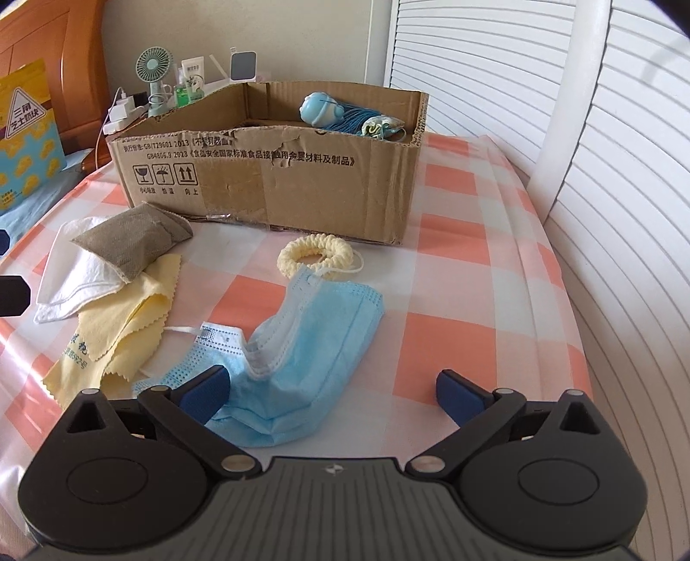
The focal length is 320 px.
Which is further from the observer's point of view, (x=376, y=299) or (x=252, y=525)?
(x=376, y=299)

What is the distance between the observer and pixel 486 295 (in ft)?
0.651

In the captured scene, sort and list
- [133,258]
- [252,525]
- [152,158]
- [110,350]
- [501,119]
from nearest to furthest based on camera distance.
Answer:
[252,525], [110,350], [133,258], [152,158], [501,119]

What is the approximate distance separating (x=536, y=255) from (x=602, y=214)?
0.113 m

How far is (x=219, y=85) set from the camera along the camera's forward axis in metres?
0.710

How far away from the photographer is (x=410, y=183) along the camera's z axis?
184mm

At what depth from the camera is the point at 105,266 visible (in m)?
0.176

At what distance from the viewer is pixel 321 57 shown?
0.779 metres

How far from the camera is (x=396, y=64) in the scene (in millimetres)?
743

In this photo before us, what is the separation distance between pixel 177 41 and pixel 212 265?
92.5 cm

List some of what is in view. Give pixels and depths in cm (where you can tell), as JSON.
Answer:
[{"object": "grey pouch", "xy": [129, 239], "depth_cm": 18.1}, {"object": "cream scrunchie", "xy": [315, 256]}, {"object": "small fan", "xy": [151, 69], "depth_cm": 55.2}, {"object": "cardboard box", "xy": [276, 194], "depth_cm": 20.9}, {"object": "blue plush toy", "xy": [319, 108], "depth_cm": 33.5}, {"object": "blue face mask", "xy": [302, 354], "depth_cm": 14.6}]

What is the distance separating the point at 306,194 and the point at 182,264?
0.098 m

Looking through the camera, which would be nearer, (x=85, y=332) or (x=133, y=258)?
(x=85, y=332)

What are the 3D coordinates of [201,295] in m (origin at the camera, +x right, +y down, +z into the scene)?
(-0.085, 0.000, 0.188)

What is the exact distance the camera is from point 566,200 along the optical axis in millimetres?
286

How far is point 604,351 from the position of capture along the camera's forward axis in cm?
25.1

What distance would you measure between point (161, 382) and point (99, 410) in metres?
0.082

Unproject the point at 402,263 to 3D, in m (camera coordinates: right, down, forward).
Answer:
(0.043, -0.022, 0.215)
